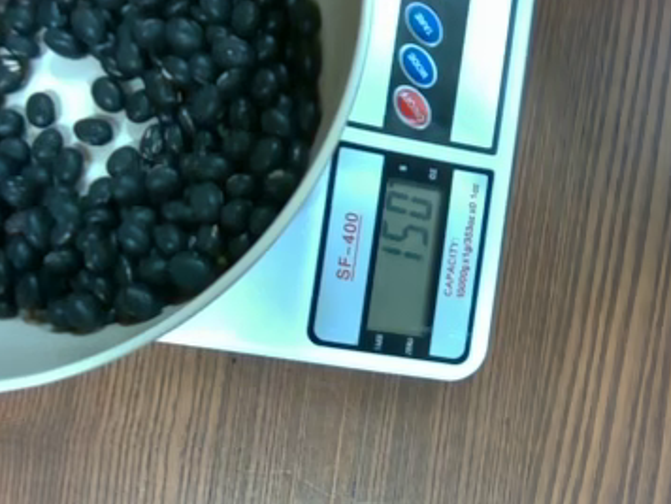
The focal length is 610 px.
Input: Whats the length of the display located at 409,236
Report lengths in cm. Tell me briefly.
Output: Looks like 5.0 cm.
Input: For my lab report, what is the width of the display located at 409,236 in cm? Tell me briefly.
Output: About 1.9 cm, judging by the image.
